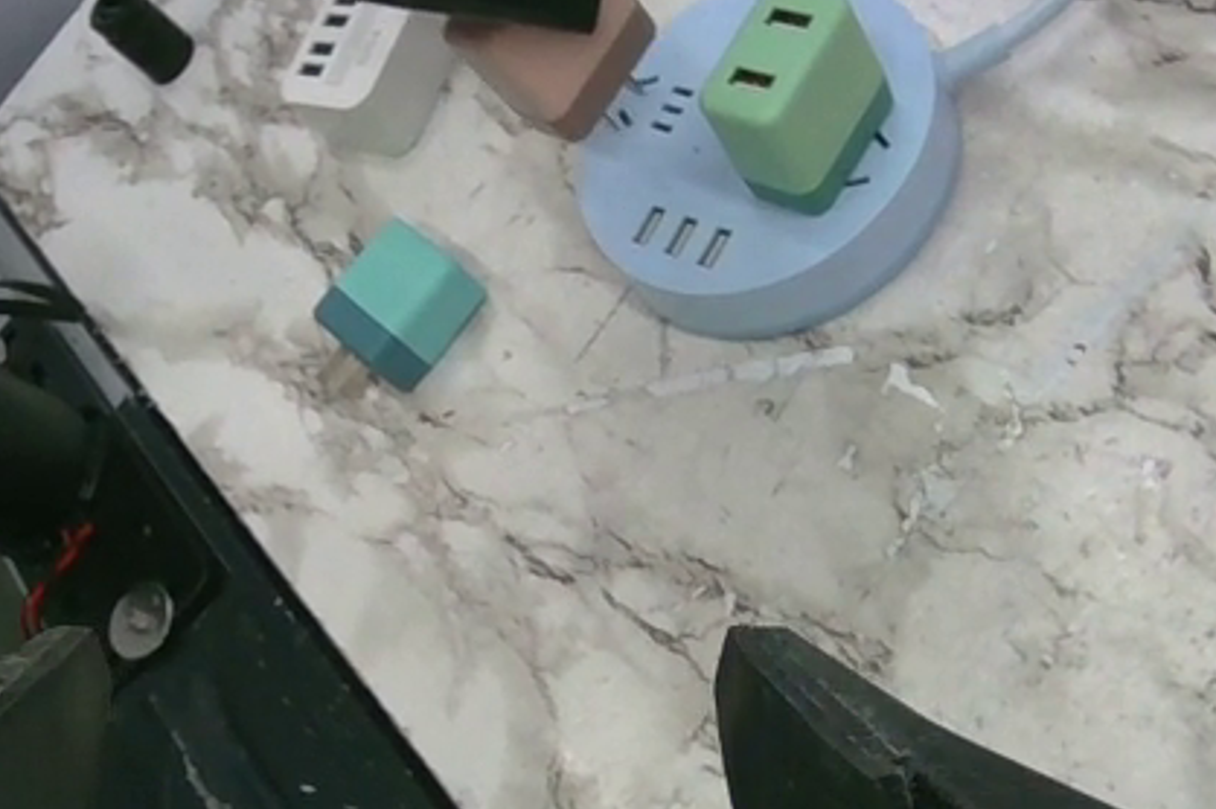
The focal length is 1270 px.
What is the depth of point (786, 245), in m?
0.345
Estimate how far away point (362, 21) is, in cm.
47.1
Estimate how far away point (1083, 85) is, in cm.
34.7
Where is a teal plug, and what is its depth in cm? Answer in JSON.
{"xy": [397, 307], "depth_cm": 41.8}
